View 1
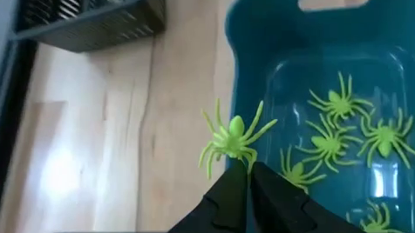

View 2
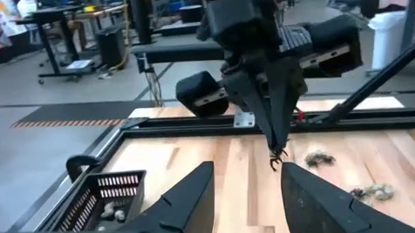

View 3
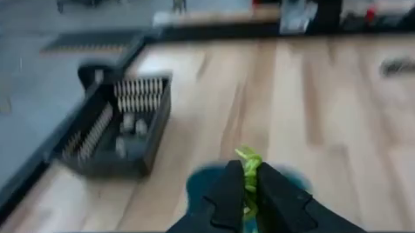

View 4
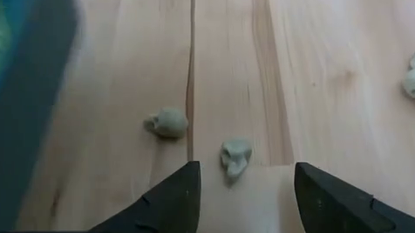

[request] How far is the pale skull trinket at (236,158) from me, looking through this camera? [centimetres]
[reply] 11.7cm
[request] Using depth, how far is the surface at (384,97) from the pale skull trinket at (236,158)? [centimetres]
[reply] 7.9cm
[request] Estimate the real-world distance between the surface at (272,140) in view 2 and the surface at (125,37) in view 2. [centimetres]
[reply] 481.6cm
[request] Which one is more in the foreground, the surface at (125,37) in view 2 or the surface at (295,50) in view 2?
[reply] the surface at (295,50) in view 2
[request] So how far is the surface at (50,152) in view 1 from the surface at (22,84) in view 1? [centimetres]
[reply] 7.6cm
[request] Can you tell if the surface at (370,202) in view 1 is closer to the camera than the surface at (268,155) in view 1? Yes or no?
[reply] yes
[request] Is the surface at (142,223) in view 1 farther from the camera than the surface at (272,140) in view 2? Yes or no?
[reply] no
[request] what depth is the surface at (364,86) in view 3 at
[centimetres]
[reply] 38.8cm
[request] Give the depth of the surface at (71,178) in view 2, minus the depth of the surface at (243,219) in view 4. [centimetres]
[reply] 51.2cm
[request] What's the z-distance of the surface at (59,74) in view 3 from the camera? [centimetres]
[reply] 250.7cm
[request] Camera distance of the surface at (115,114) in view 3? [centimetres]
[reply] 42.1cm
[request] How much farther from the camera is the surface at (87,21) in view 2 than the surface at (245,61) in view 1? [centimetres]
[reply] 486.5cm
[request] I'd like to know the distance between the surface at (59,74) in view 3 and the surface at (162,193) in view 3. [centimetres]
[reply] 255.9cm
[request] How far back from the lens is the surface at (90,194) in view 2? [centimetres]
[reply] 50.7cm
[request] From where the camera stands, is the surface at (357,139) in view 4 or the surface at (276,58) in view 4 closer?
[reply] the surface at (357,139) in view 4
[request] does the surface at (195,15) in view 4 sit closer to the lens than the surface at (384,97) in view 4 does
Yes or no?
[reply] no
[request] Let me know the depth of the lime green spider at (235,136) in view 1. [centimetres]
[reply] 10.8cm
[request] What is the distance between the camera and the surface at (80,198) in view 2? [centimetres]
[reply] 48.0cm
